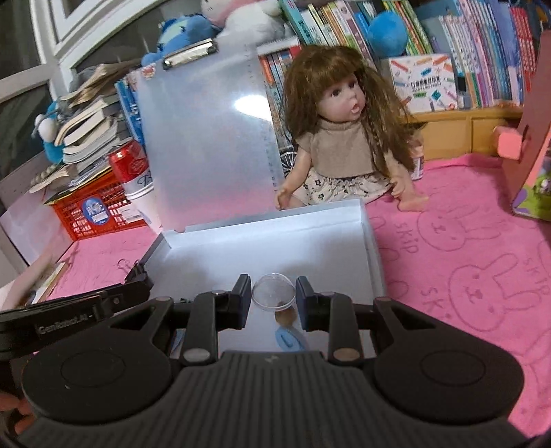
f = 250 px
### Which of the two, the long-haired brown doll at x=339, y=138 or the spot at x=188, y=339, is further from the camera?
The long-haired brown doll at x=339, y=138

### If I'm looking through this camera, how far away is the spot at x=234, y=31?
Approximately 352 mm

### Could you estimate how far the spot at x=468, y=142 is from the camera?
Approximately 342 mm

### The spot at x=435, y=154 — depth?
Approximately 375 mm

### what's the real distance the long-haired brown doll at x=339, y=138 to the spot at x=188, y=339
Approximately 320 mm

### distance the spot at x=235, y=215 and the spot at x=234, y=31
Approximately 321 mm

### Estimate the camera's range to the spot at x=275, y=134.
Approximately 379 mm

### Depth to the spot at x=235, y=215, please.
Approximately 411 mm

